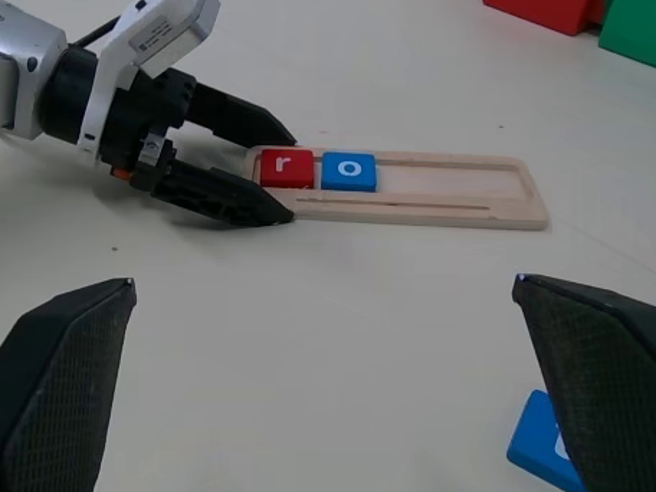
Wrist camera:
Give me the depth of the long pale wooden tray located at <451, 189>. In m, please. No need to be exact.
0.34 m.
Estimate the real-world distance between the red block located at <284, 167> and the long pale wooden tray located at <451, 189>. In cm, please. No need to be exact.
10 cm or so.
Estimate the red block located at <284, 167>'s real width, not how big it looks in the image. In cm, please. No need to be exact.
I'd estimate 3 cm.
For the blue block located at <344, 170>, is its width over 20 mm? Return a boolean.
True
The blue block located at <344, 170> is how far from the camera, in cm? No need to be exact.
About 34 cm from the camera.
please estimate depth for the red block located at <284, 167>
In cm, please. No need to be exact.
I'd say 34 cm.
